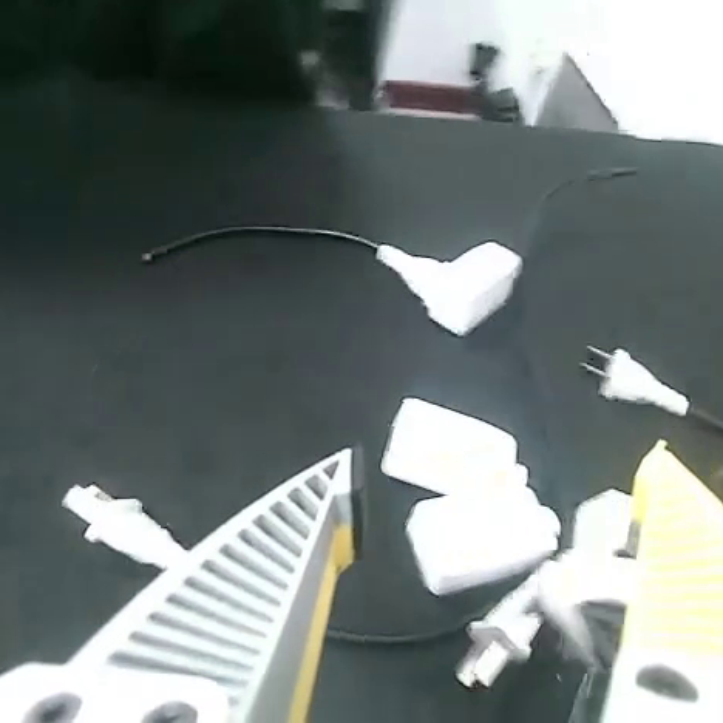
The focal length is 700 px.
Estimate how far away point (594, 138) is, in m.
0.492
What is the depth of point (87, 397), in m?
0.282
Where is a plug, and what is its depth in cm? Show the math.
Location: (624, 379)
Edges: (621, 400), (645, 368)
Apparent size = sqrt((645 - 621)^2 + (400 - 368)^2) = 40 px
Actual size: about 2.0 cm
Depth = focal length * actual size / apparent size = 700 * 2.0 / 40 = 35.0 cm
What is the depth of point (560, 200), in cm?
43.6
